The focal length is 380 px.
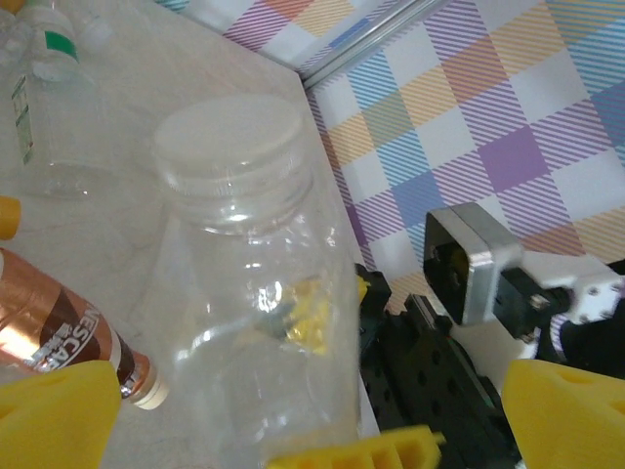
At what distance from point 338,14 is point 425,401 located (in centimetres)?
69.3

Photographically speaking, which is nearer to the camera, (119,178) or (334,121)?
(119,178)

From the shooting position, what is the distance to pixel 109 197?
1.197 feet

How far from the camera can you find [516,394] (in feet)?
0.290

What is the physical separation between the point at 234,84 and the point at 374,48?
33.0 centimetres

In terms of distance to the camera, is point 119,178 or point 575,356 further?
point 119,178

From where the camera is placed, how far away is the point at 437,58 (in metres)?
0.710

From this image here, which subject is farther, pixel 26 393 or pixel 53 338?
pixel 53 338

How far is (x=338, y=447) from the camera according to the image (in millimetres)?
143

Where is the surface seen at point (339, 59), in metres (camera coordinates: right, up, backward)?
(0.067, 0.364, -0.787)

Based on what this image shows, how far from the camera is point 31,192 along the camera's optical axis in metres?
0.311

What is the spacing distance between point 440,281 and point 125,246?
0.297 m

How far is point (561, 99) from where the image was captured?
24.08 inches

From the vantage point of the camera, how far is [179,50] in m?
0.520

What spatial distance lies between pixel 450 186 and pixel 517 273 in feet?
1.988

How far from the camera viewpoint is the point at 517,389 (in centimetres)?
8.8

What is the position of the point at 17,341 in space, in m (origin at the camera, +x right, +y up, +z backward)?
(-0.171, -0.062, -0.223)
